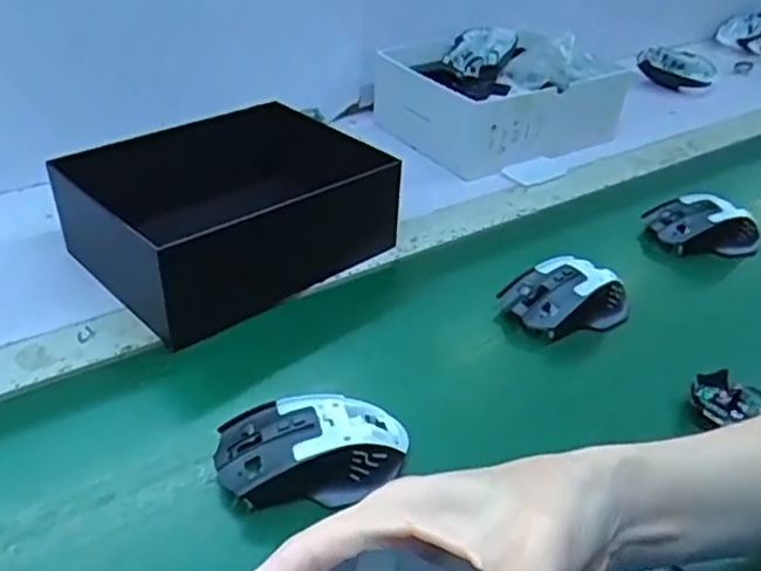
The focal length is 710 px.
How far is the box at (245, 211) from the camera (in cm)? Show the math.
Edges: (67, 251), (401, 162)
True size ≈ 29.7 cm
Size in pixels = sqrt((401 - 67)^2 + (251 - 162)^2) = 346 px
Distance from the camera = focal length * true size / size in pixels = 710 * 29.7 / 346 = 60.9 cm
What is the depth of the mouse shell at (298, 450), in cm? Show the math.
Edges: (215, 450), (408, 450)
True size ≈ 11.6 cm
Size in pixels = 408 - 215 = 193 px
Distance from the camera = focal length * true size / size in pixels = 710 * 11.6 / 193 = 42.7 cm
